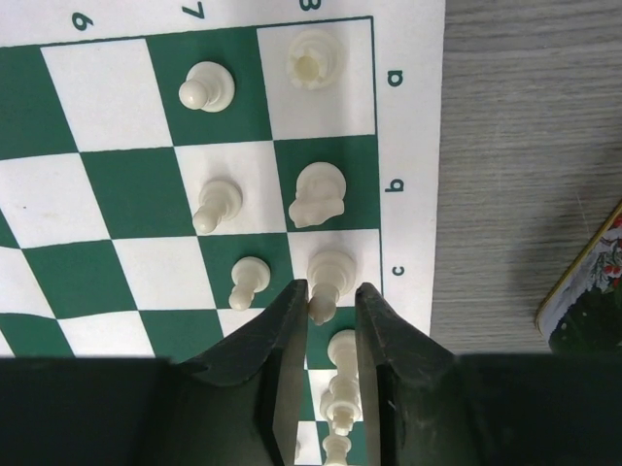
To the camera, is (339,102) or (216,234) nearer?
(339,102)

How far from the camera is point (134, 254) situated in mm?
181

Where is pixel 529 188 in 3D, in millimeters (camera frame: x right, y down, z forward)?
(80, -16, 150)

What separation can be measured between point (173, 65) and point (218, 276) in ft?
0.275

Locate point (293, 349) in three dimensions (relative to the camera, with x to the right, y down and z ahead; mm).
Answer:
(-4, 29, 104)

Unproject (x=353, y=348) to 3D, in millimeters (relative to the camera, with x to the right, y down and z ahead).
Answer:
(19, 51, 183)

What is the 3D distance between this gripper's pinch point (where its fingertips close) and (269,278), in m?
0.036

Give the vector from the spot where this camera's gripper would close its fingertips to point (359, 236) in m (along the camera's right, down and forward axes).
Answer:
(0.013, -0.018, 0.016)

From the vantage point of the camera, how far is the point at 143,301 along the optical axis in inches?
7.56

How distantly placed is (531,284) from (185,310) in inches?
5.91

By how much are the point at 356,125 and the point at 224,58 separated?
4.9 cm

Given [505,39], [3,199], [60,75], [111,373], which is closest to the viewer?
[111,373]

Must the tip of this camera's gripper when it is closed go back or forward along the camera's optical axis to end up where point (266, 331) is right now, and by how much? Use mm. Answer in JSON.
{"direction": "back", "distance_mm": 55}

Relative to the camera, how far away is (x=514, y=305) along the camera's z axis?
0.569 ft

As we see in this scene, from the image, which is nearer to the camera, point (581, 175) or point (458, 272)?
point (581, 175)

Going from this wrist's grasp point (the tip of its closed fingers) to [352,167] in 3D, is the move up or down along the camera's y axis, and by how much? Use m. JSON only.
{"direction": "up", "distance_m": 0.044}

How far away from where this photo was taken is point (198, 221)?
0.146 metres

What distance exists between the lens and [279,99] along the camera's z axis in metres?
0.144

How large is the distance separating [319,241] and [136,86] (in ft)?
0.279

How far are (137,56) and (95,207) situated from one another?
63 mm

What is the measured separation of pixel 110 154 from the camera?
0.528 ft

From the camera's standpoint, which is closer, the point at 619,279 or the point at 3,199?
the point at 619,279

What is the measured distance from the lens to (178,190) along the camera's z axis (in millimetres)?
165

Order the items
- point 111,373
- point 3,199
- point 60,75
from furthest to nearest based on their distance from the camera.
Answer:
point 3,199
point 60,75
point 111,373

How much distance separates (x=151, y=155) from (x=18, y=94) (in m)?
0.049

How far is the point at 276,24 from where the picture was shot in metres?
0.134

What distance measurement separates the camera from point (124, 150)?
0.159m
